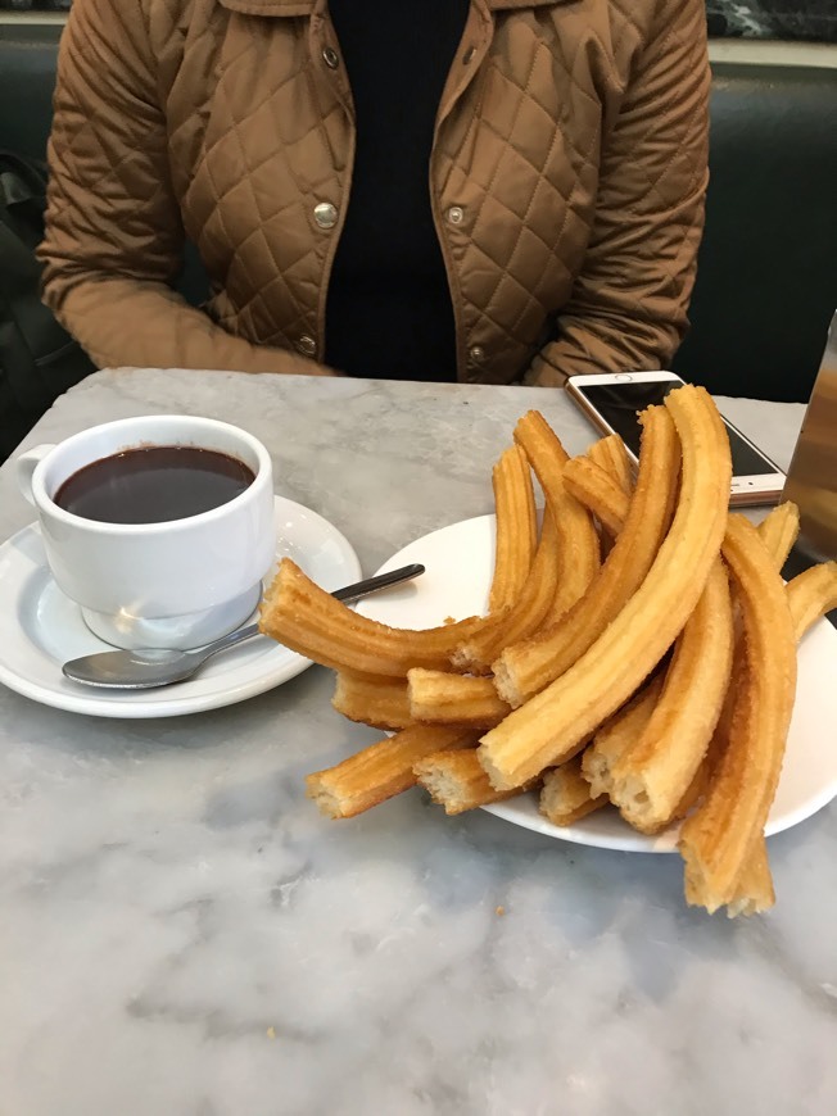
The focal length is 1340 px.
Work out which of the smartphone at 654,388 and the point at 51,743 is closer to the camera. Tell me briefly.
The point at 51,743, I think.

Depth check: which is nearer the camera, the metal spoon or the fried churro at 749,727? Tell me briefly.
The fried churro is nearer the lens.

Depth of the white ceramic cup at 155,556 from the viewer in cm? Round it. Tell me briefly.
I'd estimate 46 centimeters.

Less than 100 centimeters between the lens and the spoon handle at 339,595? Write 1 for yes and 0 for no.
1

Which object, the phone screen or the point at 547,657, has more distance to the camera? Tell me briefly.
Farther: the phone screen

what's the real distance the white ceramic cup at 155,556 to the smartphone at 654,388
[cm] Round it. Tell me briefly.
Approximately 32 centimeters.

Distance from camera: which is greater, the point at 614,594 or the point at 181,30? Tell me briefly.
The point at 181,30 is more distant.

